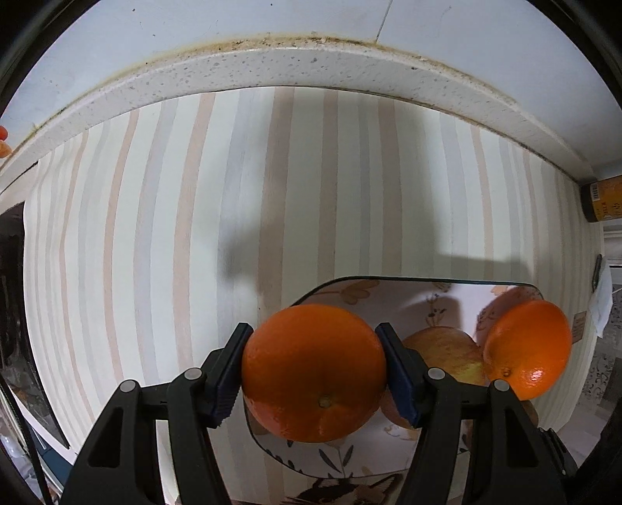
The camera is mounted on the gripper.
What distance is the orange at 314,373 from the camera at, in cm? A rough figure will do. 8 cm
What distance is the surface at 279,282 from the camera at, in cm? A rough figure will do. 15 cm
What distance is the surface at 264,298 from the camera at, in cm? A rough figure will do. 15 cm
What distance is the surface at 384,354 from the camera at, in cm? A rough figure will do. 9 cm
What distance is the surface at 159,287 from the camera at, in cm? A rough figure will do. 15 cm
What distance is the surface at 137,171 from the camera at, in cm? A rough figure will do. 14 cm
